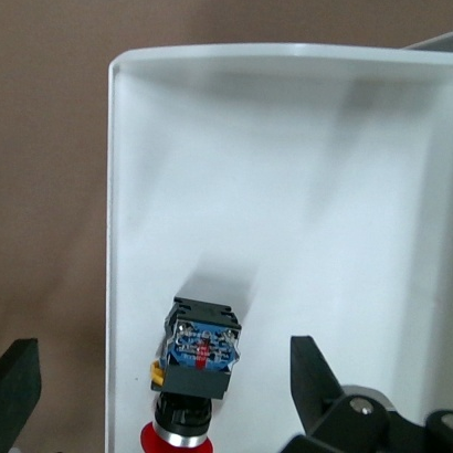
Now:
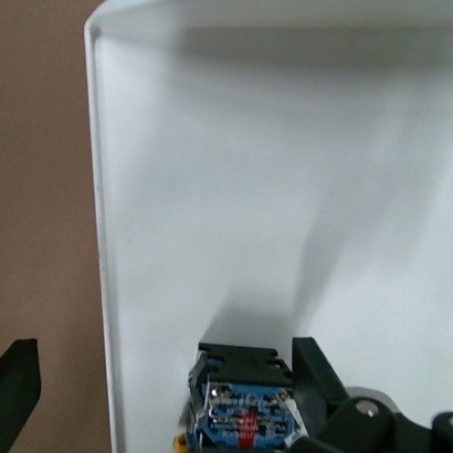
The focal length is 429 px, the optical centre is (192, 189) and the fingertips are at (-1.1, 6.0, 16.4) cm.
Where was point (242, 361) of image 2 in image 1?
[203, 310]
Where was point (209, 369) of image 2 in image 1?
[178, 312]
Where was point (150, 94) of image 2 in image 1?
[154, 115]
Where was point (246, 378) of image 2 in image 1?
[204, 319]
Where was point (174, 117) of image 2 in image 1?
[171, 134]
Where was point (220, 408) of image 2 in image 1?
[184, 338]
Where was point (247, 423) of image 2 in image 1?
[202, 350]
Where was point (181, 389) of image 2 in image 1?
[159, 329]
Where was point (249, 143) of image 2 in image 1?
[223, 155]
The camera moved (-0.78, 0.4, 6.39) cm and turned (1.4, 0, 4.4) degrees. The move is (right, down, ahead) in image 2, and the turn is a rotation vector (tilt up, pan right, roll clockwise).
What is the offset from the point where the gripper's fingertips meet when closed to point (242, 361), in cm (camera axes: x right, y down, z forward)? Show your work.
Match in image 1: (203, 310)
Lens distortion: small
Corrected for the turn = (203, 310) rotated by (-1.4, 0, -4.4) degrees = (213, 320)
Disparity in y = 320 - 361 = -41 px
Pixels from centre = 320 - 189 = 131 px
Depth = (focal length * move down - pixels from centre * move ahead) / disparity = (429 * 0.4 - 131 * 6.39) / (-41) = (171.6 - 837.09) / (-41) = -665.49 / (-41) = 16.2 cm
Right of the camera = (x - centre x) * depth / focal length = (242 - 192) * 16.2 / 429 = 1.9 cm
Down from the camera = (y - centre y) * depth / focal length = (361 - 189) * 16.2 / 429 = 6.5 cm
Offset = (right, down, depth) - fingertips = (1.9, 6.5, 16.2) - (-1.1, 6.0, 16.4) = (3.0, 0.5, -0.2) cm
Would the fingertips close on that exact spot? maybe
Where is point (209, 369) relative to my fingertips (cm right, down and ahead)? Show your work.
Match in image 1: (178, 312)
Lens distortion: small
Corrected for the turn = (178, 312) rotated by (-1.4, 0, -4.4) degrees = (188, 324)
Disparity in y = 324 - 369 = -45 px
Pixels from centre = 324 - 189 = 135 px
Depth = (focal length * move down - pixels from centre * move ahead) / disparity = (429 * 0.4 - 135 * 6.39) / (-45) = (171.6 - 862.65) / (-45) = -691.05 / (-45) = 15.4 cm
Right of the camera = (x - centre x) * depth / focal length = (209 - 192) * 15.4 / 429 = 0.6 cm
Down from the camera = (y - centre y) * depth / focal length = (369 - 189) * 15.4 / 429 = 6.5 cm
Offset = (right, down, depth) - fingertips = (0.6, 6.5, 15.4) - (-1.1, 6.0, 16.4) = (1.7, 0.5, -1.0) cm
Would the fingertips close on that exact spot? yes
